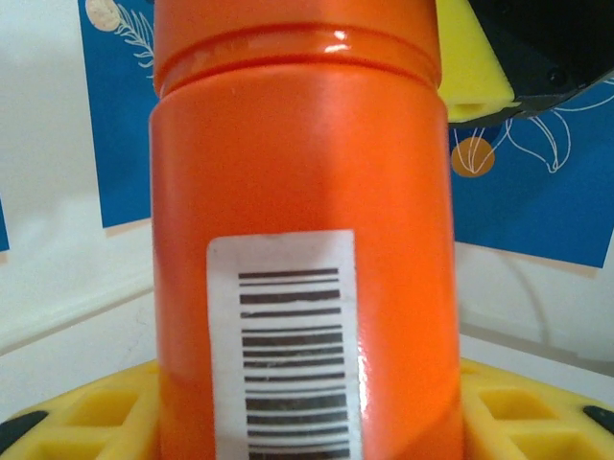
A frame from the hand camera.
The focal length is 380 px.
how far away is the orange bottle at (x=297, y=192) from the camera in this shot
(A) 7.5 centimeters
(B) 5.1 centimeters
B
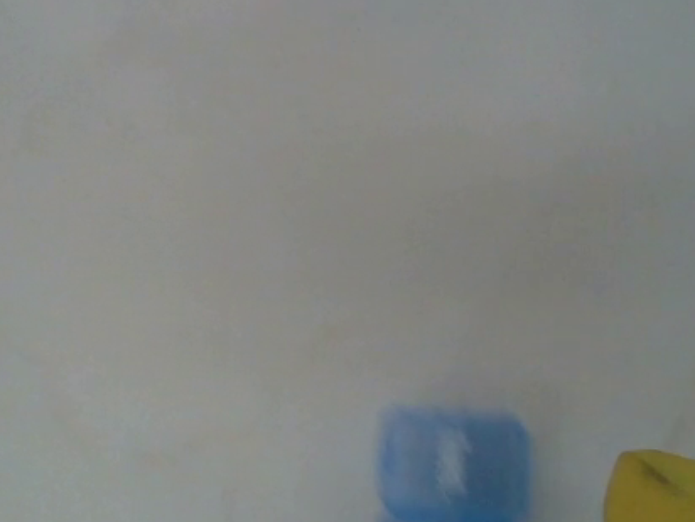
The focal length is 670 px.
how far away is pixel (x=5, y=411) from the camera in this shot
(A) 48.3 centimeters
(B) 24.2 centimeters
B
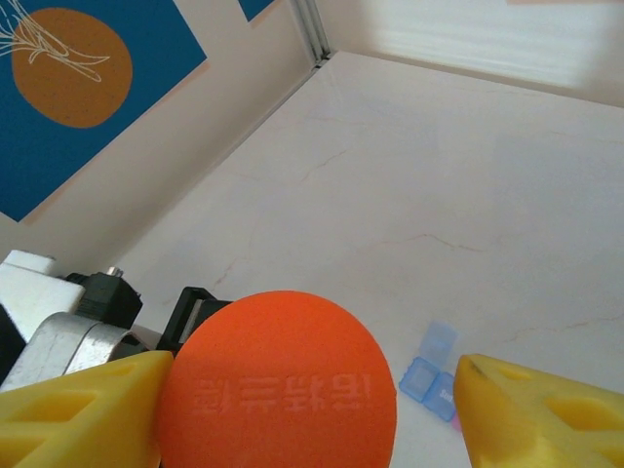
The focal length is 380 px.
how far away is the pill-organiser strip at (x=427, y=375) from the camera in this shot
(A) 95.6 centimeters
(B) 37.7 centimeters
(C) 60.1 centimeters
B
